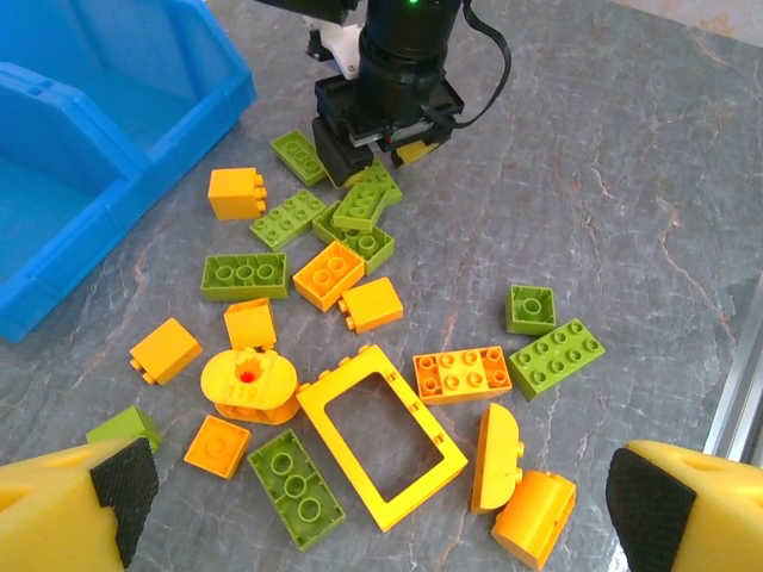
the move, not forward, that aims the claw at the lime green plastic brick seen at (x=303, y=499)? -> Left by 46 mm and down by 164 mm.
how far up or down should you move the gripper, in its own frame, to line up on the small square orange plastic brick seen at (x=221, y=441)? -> Down by 153 mm.
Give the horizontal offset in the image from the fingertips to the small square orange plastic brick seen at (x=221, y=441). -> Left by 105 mm.
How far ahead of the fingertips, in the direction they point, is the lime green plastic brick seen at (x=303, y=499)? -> 126 mm.
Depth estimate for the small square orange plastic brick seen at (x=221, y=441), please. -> 306 mm.
